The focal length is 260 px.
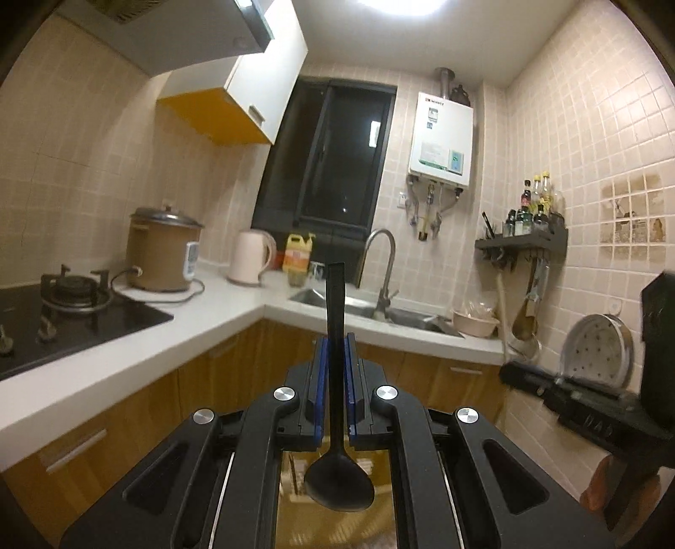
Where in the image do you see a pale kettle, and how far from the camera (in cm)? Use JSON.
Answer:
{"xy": [249, 258], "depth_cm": 105.4}

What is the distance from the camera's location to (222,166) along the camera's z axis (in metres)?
1.182

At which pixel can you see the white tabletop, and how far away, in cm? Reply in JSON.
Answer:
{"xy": [139, 351], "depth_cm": 32.2}

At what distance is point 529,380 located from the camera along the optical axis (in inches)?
4.58

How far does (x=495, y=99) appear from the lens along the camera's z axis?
108.4 centimetres

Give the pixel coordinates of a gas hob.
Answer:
(68, 325)

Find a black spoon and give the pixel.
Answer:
(338, 482)

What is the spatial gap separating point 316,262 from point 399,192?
2.022 ft

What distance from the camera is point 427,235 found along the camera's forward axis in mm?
1344

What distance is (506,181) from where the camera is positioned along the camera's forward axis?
112.2cm

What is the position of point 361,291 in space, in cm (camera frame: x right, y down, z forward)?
(13.2, 6.4, 140.9)

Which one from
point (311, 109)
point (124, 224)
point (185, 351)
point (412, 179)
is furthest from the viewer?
point (311, 109)

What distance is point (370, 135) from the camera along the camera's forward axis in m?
1.402

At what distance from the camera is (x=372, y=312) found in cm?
121.2

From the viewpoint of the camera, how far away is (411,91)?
1.292 m

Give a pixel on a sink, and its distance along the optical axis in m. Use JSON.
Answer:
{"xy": [380, 308], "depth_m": 1.225}

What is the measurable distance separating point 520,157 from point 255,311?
56.67 inches

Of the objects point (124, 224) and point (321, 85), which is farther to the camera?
point (321, 85)

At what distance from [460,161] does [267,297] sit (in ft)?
3.841

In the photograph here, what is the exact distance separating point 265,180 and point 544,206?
150.3 centimetres

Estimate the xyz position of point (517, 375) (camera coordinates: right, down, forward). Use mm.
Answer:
(115, 61, 127)

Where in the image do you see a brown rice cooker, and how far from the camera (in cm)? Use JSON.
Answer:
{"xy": [163, 254], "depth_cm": 64.0}
